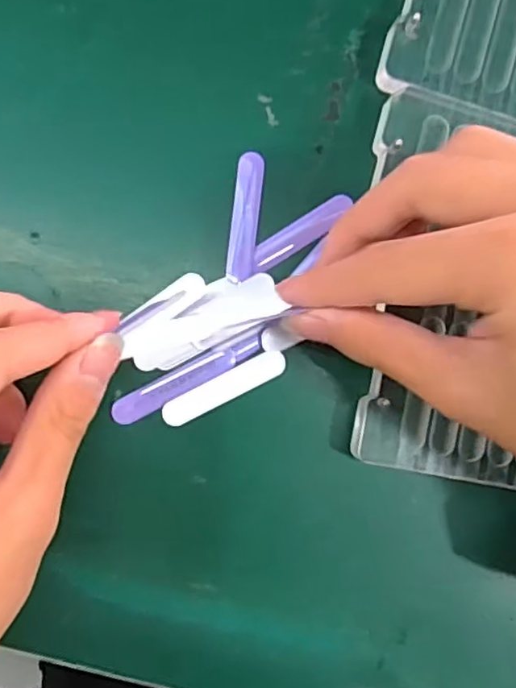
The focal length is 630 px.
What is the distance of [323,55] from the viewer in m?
0.252

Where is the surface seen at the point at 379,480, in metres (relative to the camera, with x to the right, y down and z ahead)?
(0.048, 0.054, 0.251)

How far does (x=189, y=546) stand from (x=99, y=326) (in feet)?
0.311

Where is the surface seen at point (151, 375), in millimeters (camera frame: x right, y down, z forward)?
(-40, 12, 241)

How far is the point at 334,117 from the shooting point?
0.252m

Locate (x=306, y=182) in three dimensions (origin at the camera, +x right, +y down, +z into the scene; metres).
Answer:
(0.019, -0.064, 0.251)

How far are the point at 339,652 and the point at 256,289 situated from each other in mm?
146

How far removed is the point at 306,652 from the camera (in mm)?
246

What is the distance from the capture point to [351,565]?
0.251m

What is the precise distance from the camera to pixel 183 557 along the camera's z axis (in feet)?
0.797

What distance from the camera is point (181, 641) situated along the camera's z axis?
0.243m

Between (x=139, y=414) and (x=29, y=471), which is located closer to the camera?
(x=29, y=471)

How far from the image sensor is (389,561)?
0.253 m

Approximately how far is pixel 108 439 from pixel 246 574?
0.244ft

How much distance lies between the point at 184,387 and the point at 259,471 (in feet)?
0.145

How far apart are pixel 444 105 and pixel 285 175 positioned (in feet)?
0.216

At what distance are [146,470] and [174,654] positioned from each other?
72 mm

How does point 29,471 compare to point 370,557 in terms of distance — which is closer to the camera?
point 29,471

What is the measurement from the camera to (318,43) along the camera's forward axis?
0.252m

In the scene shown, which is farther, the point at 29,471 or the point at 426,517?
the point at 426,517

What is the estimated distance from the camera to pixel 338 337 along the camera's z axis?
21.3 cm
